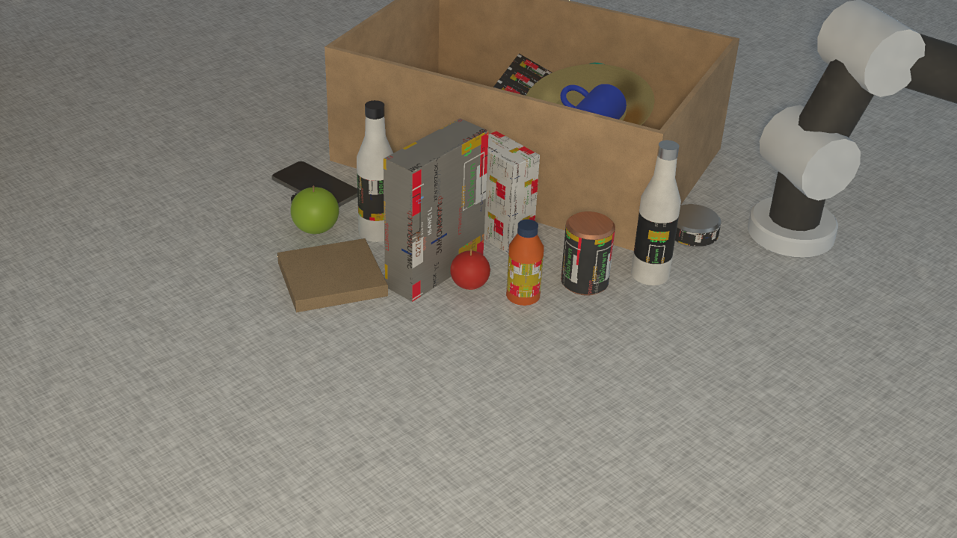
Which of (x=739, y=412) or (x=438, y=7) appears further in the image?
(x=438, y=7)

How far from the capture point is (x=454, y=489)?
1.460 m

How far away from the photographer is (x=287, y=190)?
2.020 meters

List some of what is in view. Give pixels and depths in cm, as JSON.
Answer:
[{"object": "box", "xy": [434, 206], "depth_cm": 171.5}, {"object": "bottle", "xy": [658, 220], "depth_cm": 175.9}]

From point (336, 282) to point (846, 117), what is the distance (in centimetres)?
81.5

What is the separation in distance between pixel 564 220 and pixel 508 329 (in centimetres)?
28.8

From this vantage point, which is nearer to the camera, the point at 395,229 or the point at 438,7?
the point at 395,229

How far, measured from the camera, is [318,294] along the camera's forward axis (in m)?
1.743

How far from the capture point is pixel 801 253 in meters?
1.894

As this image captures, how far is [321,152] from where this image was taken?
2.130 metres

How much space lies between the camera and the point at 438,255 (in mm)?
1776

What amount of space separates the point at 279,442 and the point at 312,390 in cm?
10.8

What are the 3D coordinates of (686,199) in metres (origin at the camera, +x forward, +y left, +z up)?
(2.038, -0.360, 0.119)

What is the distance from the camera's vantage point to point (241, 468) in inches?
58.13

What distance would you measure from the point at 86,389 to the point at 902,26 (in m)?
1.269

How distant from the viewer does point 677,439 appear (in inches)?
60.88

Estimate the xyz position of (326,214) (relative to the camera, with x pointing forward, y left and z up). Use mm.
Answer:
(1873, 242, 87)

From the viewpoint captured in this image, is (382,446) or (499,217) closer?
(382,446)
